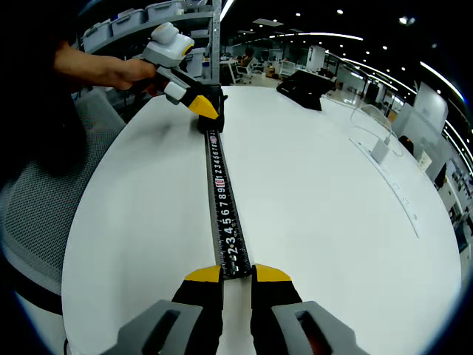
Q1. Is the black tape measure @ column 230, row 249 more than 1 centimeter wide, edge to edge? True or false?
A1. True.

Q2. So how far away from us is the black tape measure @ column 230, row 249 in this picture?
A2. 12.0 centimeters.

